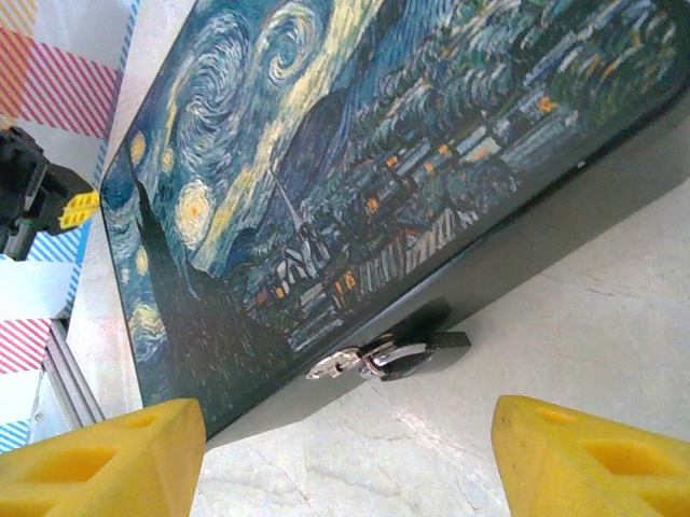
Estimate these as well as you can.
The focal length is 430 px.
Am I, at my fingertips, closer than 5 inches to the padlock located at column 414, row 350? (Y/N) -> Y
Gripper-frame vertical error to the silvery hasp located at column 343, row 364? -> 0.9 inches down
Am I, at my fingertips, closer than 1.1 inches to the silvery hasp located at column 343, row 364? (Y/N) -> N
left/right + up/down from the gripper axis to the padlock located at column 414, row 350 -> 1.0 inches right / 1.1 inches down
